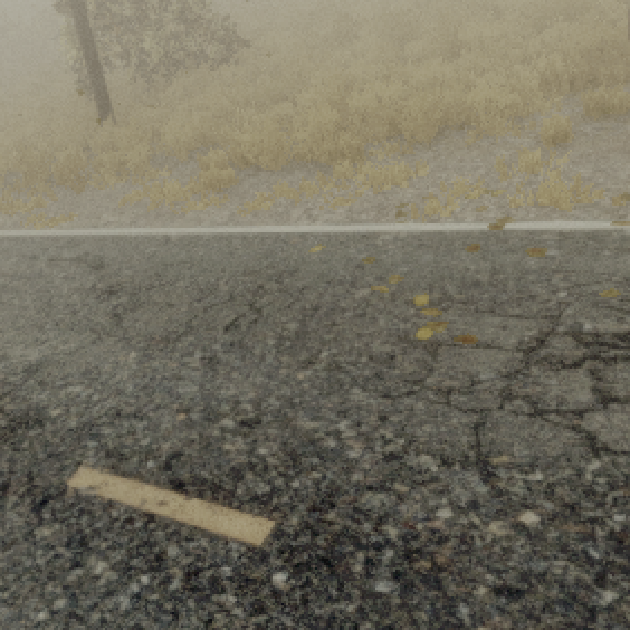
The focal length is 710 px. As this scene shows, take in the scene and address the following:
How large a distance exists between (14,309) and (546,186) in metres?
5.19

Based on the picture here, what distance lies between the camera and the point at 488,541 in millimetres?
3510

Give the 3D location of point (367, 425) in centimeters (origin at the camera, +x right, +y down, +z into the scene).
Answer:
(27, 66, 437)

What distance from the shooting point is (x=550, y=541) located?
346 centimetres

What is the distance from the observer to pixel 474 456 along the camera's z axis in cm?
399

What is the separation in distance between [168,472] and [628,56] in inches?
311

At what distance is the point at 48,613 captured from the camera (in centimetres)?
357

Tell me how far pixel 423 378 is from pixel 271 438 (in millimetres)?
1021

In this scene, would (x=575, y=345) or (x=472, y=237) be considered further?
(x=472, y=237)

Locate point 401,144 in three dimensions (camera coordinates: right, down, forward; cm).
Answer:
(94, -205, 901)

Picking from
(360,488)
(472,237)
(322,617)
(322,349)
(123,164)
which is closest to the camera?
(322,617)

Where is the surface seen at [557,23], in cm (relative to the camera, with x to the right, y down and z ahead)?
(308, -387, 1037)

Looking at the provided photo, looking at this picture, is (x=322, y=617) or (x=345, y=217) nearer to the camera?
(x=322, y=617)

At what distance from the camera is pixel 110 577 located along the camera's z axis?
146 inches

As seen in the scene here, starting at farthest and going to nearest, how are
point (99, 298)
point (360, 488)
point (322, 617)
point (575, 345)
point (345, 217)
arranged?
point (345, 217)
point (99, 298)
point (575, 345)
point (360, 488)
point (322, 617)

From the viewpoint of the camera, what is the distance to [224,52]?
14690 mm

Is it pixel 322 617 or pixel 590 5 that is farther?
pixel 590 5

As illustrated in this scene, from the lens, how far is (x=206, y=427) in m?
4.64

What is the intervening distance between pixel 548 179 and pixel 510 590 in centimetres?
485

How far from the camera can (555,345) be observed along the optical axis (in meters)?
4.71

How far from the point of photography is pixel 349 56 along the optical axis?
13.0 m

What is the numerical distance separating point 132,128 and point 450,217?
6.03 m

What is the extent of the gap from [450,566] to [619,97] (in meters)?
6.21
